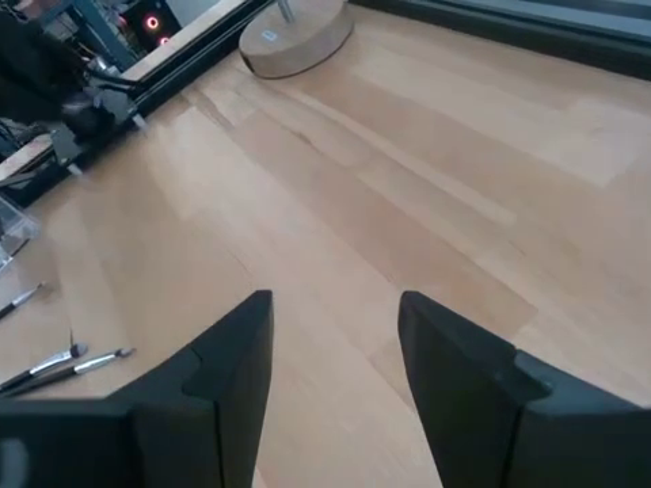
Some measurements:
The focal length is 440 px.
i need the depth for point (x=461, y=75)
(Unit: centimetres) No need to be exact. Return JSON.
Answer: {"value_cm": 41}
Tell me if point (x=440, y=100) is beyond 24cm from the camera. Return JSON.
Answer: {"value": true}
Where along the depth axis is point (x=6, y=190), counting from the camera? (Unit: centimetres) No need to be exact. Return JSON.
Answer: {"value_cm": 55}
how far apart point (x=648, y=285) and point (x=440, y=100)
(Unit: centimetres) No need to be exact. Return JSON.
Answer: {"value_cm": 23}
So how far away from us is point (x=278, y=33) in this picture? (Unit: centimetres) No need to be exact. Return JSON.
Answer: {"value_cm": 52}
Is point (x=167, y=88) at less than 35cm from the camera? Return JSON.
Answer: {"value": false}
